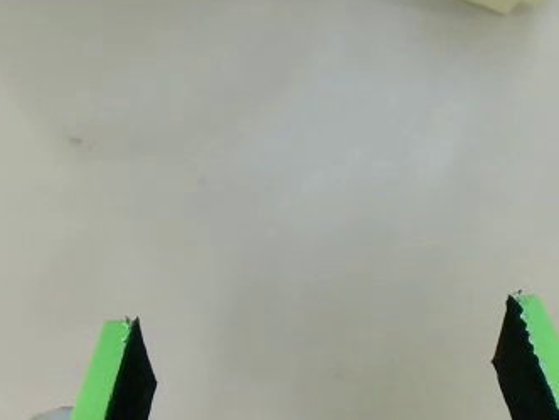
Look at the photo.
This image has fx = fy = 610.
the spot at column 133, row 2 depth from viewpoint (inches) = 15.6
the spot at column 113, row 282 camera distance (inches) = 15.9
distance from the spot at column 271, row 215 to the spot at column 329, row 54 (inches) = 4.3
